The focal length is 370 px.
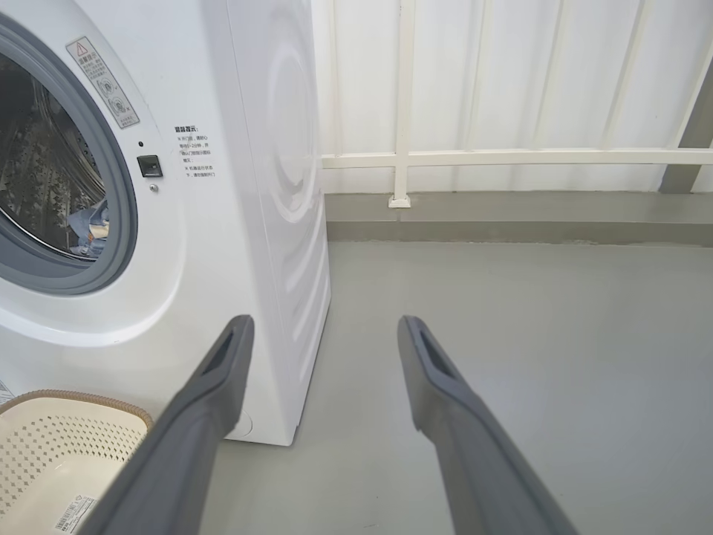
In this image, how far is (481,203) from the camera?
122.5 centimetres

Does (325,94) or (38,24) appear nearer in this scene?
(38,24)

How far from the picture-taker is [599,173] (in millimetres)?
1264

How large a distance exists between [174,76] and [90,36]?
0.092 m

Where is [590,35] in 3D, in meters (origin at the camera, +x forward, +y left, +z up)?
(1.001, -0.619, 0.616)

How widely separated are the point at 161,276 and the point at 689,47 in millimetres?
1390

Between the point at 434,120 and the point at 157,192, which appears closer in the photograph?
the point at 157,192

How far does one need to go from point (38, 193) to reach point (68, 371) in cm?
33.0

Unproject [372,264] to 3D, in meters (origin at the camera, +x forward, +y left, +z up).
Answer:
(1.064, -0.045, 0.009)

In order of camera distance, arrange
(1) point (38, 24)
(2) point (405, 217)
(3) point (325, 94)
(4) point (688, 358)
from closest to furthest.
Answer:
(1) point (38, 24), (4) point (688, 358), (3) point (325, 94), (2) point (405, 217)

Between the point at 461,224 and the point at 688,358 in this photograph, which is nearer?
the point at 688,358

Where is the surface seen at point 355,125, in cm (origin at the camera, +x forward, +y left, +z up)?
(113.4, 0.4, 44.0)

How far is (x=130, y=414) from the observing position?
1.600ft

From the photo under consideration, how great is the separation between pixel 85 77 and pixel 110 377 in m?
0.422

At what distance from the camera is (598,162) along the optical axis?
1132 millimetres

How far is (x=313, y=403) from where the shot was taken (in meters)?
0.658

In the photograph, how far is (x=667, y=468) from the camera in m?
0.543

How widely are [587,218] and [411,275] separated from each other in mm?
543

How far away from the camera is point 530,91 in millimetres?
1078

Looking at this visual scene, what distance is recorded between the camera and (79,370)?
1.667ft

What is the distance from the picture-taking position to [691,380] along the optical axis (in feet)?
2.220

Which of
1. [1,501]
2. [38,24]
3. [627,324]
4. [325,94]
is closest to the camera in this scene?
[38,24]

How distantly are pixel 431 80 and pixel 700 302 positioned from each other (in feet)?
2.792
